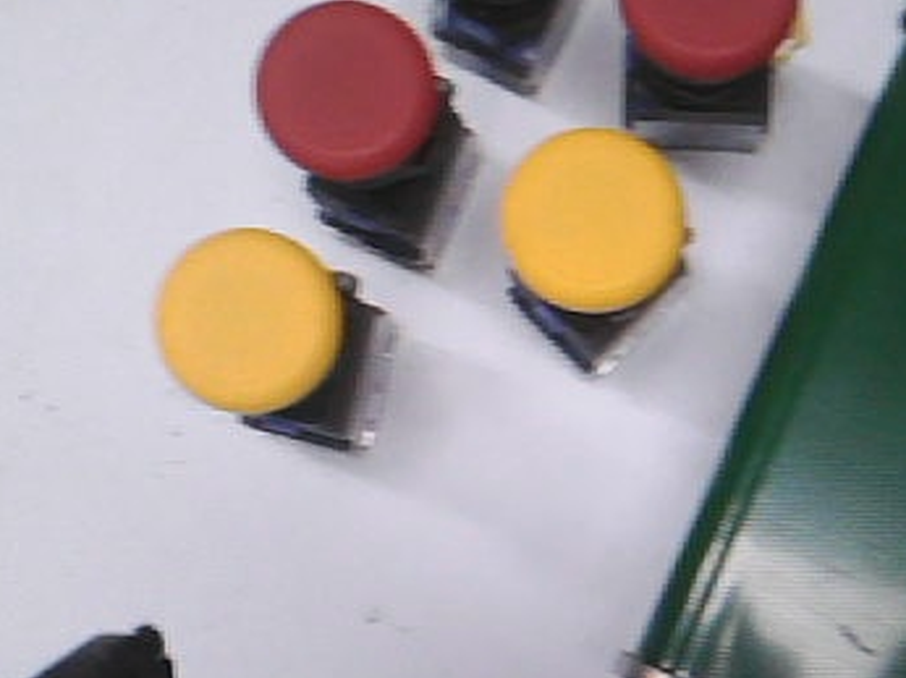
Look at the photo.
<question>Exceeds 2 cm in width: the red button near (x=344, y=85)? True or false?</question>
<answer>True.</answer>
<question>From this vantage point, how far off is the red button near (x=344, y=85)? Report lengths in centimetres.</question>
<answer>26.7</answer>
